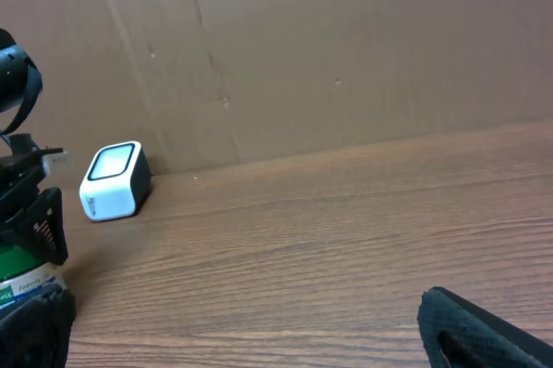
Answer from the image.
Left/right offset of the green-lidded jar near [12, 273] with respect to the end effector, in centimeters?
23.0 centimeters left
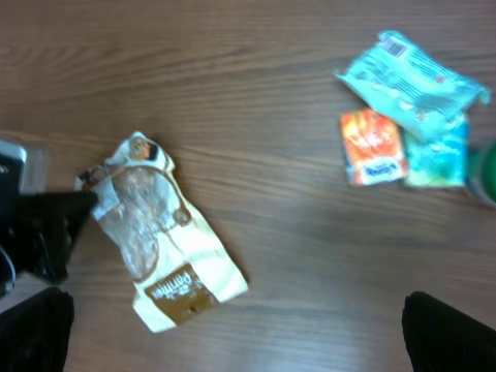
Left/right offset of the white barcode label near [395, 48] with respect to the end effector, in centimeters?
14.5 centimeters right
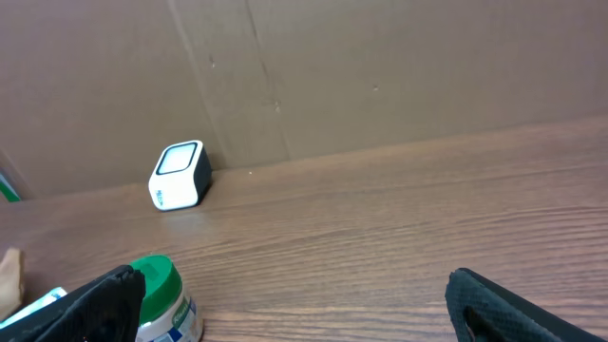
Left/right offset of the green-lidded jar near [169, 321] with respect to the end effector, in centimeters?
11.4 centimeters left
